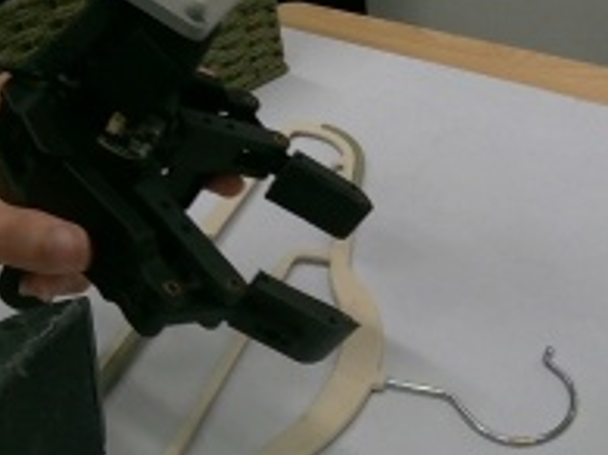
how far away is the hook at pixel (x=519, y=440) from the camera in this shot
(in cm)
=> 25.0 cm
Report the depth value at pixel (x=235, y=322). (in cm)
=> 22.9 cm
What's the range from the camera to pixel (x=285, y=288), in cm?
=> 22.5 cm
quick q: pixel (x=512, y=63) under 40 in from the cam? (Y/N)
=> Y
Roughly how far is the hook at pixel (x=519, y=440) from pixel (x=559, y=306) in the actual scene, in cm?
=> 7.9 cm
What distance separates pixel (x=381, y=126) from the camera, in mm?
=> 465 mm
